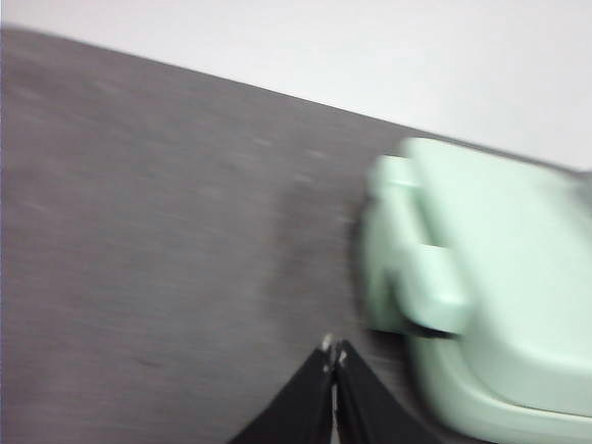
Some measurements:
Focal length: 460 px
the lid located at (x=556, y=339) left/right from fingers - Right: 4.0 in
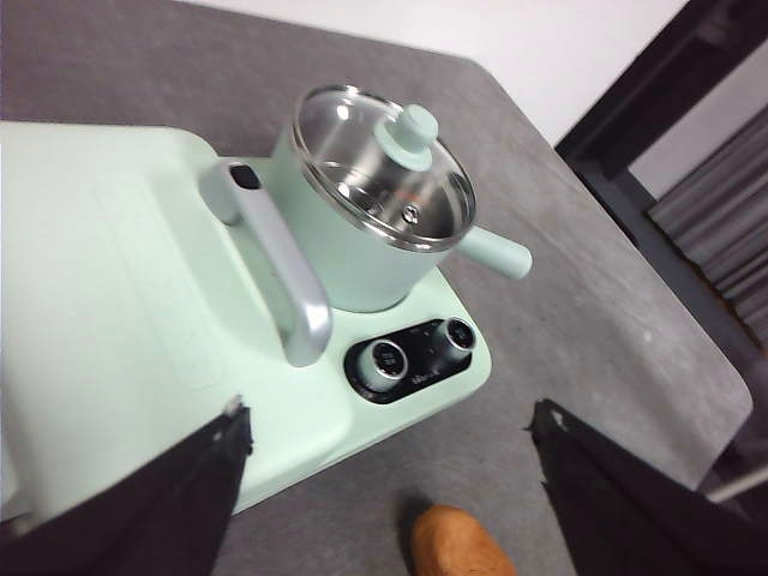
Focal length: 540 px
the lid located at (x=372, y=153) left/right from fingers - Left: 0.6 in
